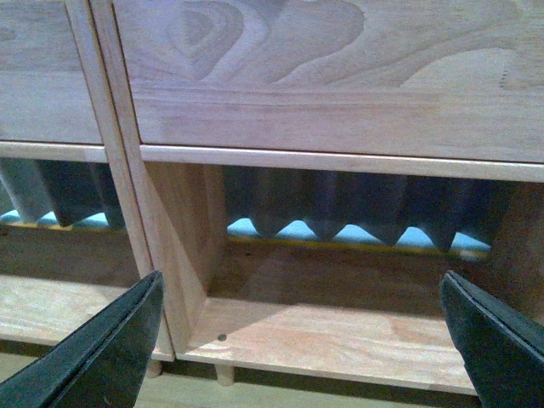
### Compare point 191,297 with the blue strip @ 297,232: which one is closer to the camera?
point 191,297

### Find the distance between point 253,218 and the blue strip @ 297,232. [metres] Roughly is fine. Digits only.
0.11

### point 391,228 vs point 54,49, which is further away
point 391,228

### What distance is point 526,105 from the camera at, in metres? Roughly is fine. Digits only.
0.29

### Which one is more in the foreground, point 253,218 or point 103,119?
point 103,119

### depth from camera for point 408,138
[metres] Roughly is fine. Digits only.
0.32

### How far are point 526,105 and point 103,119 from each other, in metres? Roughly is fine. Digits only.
0.39

